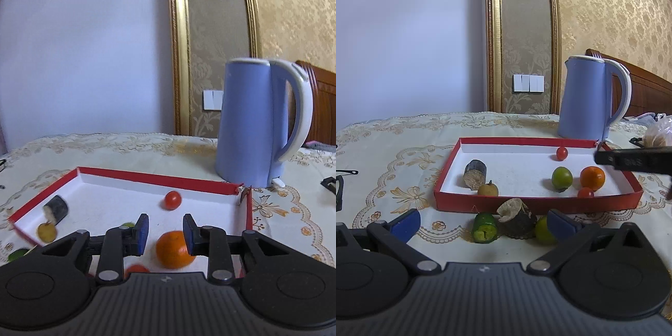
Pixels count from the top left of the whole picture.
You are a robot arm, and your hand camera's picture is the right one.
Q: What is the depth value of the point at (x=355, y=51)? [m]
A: Approximately 0.634m.
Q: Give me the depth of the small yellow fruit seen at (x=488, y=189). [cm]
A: It's about 26.0cm away.
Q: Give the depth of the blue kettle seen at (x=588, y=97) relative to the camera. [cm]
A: About 42.9cm from the camera.
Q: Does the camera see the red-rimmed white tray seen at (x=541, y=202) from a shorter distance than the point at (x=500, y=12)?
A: yep
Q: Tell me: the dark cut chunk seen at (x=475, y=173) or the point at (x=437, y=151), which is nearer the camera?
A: The dark cut chunk seen at (x=475, y=173), by the look of it.
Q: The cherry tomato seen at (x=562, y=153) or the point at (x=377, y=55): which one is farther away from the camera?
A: I'd go with the point at (x=377, y=55).
